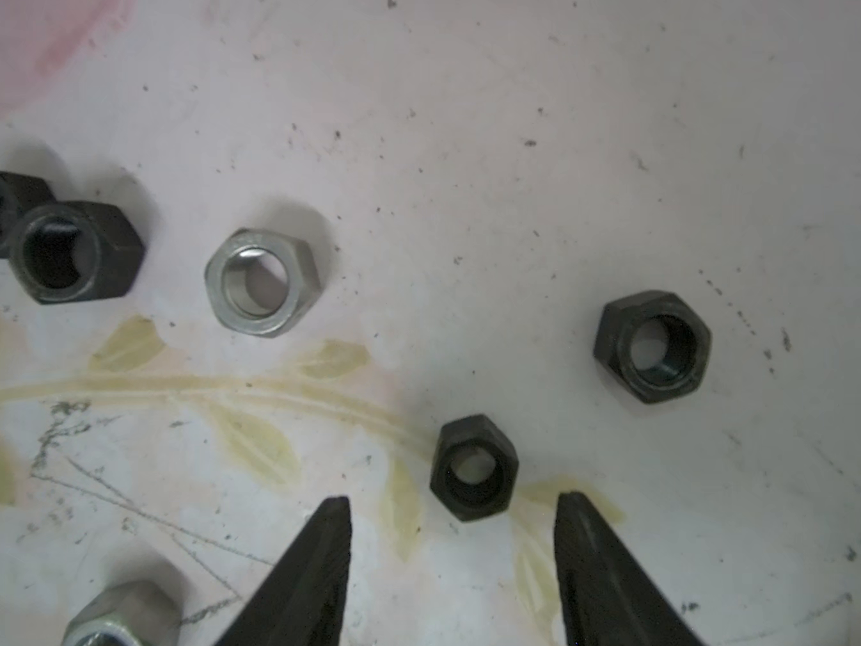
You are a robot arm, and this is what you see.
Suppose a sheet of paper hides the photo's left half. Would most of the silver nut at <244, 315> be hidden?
yes

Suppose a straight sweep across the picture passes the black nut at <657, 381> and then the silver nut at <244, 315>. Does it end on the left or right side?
left

